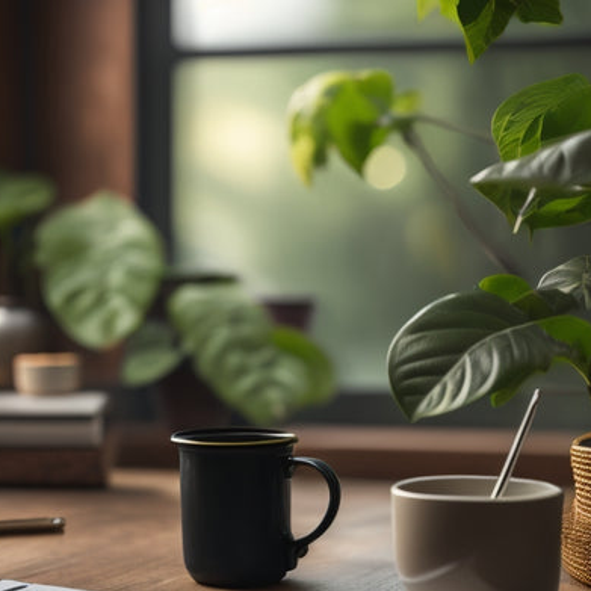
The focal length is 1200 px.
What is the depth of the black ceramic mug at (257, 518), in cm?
101.7
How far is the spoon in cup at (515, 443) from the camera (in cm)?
87.0
